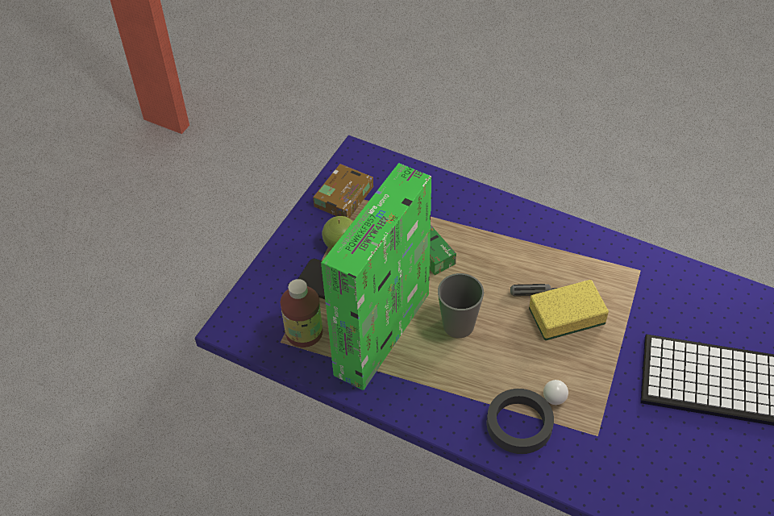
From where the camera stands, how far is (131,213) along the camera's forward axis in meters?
2.992

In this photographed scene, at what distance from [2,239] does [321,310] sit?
5.030 feet

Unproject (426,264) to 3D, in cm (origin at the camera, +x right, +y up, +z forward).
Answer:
(6.7, -1.0, 171.2)

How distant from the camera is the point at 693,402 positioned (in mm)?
1633

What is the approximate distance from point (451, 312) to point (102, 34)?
2287mm

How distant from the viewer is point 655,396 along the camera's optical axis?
5.387 feet

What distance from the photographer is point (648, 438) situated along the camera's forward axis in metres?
1.612

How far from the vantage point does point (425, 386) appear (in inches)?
66.08

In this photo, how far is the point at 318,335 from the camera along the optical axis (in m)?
1.728

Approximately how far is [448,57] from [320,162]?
620 mm

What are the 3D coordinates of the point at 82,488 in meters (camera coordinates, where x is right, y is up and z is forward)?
(-0.727, -0.552, 2.451)

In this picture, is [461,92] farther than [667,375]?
Yes

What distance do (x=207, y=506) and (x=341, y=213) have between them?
2.997 feet

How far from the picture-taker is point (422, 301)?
177.4cm

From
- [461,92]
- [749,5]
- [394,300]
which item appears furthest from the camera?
[749,5]

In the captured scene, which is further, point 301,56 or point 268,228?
point 301,56

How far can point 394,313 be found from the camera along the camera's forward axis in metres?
1.661
